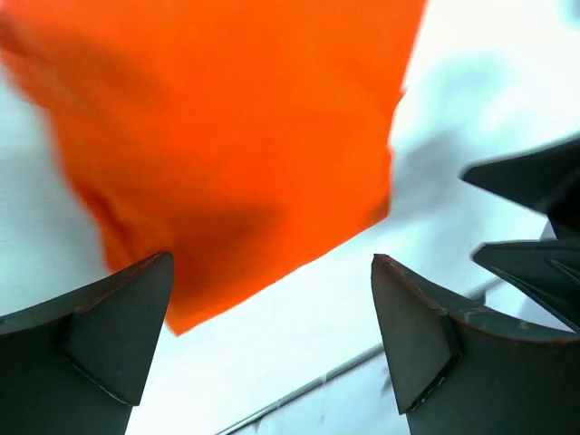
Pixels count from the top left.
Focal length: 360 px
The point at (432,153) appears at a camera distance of 34.2 cm.
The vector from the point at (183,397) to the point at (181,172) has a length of 21.8 cm.
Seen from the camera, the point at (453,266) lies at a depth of 48.2 cm.
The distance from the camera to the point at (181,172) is 19.4 cm.
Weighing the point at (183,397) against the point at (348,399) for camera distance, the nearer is the point at (183,397).
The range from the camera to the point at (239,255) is 22.8 cm.
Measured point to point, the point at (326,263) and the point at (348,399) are 26.4 cm apart.
